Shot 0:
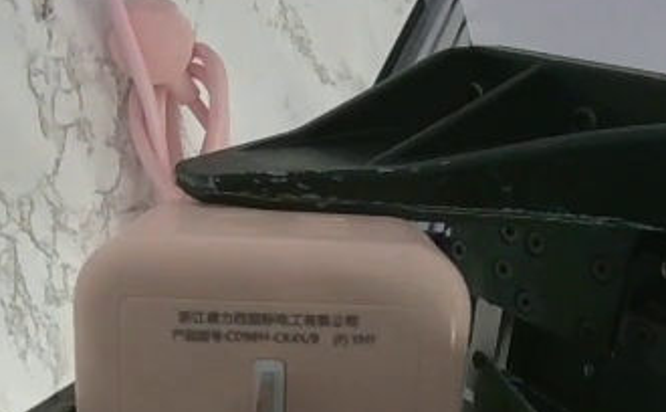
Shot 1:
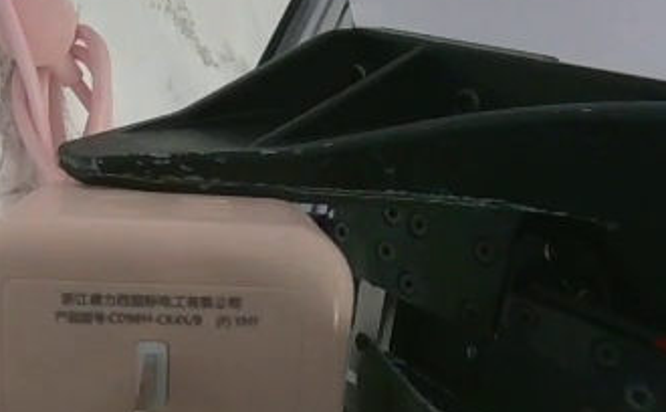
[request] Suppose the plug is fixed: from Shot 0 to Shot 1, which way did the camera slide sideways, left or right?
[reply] right
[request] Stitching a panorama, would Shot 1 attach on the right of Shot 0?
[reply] yes
